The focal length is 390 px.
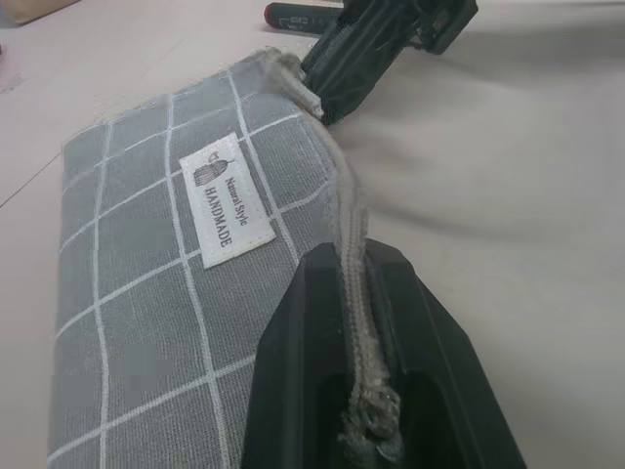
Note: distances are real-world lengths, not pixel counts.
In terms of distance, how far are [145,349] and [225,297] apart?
0.03 metres

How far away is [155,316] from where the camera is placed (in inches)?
4.66

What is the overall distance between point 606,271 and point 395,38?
0.12 meters

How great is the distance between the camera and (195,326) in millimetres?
111

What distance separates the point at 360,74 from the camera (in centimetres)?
16.2

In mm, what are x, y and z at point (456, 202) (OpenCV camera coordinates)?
(59, -13, 157)

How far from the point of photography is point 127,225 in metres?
0.15

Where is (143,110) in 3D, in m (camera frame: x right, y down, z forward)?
(-0.090, -0.066, 0.203)

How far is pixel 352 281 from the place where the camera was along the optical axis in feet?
0.24

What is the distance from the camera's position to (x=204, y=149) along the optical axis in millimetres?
161

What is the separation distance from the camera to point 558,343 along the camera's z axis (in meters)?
0.12

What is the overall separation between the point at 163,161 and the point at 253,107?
0.04 meters

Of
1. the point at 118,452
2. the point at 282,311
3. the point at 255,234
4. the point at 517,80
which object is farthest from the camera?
the point at 517,80

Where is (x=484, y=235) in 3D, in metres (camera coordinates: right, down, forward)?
(0.065, 0.000, 0.145)

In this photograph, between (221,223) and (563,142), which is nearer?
(221,223)

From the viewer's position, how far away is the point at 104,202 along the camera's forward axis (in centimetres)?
16.6

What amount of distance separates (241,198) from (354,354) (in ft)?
0.28

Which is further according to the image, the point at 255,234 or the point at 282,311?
the point at 255,234

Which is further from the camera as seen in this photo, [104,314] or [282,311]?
[104,314]

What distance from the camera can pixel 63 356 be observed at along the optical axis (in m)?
0.13

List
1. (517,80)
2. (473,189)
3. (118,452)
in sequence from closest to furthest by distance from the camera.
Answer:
(118,452) → (473,189) → (517,80)

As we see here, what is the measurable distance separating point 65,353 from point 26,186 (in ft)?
0.45

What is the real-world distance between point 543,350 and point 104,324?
138mm
